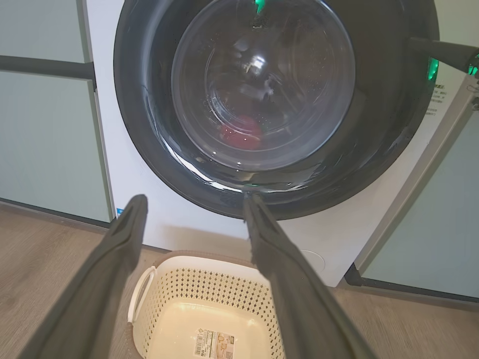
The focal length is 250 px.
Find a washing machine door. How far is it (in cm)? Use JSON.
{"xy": [383, 125], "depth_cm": 35.9}
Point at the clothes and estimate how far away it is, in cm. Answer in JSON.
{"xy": [241, 134], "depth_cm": 47.3}
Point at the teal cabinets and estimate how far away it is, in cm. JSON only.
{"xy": [10, 125], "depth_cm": 58.3}
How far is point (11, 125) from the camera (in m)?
0.582
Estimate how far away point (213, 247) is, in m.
0.633
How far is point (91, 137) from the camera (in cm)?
53.8
